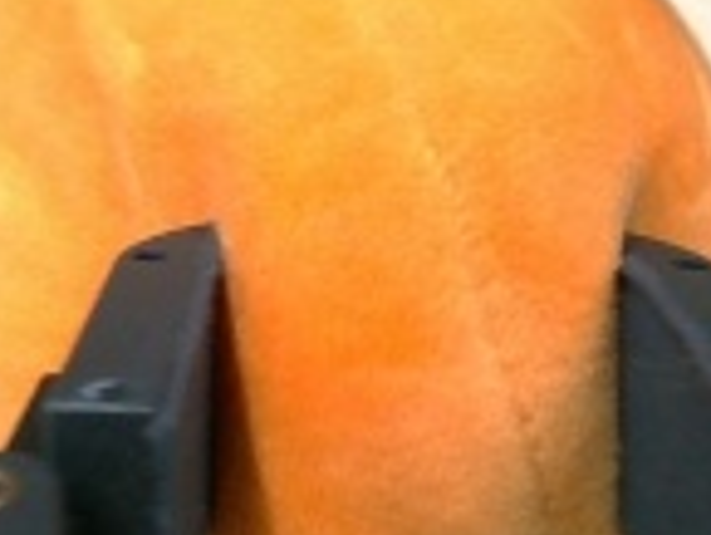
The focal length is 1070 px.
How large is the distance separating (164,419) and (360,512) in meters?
0.02

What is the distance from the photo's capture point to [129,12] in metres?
0.10

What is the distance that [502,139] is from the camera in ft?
0.30

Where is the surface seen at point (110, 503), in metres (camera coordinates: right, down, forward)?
(-0.016, 0.015, 0.069)

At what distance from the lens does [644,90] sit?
0.10 metres

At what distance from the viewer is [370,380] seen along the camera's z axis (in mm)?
87

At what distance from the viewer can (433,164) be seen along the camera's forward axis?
0.09 metres

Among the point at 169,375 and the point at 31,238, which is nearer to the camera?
the point at 169,375

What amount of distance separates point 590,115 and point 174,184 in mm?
37

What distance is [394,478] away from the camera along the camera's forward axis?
0.284 ft

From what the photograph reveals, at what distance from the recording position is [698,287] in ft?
0.29

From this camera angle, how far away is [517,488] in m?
0.09

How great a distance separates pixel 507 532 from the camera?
0.09 m

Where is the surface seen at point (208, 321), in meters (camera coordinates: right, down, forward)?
(-0.012, 0.004, 0.084)

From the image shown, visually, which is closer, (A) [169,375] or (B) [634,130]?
(A) [169,375]

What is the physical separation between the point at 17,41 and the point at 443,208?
0.05 m

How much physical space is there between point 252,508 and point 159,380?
0.02 meters

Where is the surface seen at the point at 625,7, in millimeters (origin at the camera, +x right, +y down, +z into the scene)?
(26, -25, 102)

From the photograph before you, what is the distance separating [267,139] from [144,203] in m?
0.01
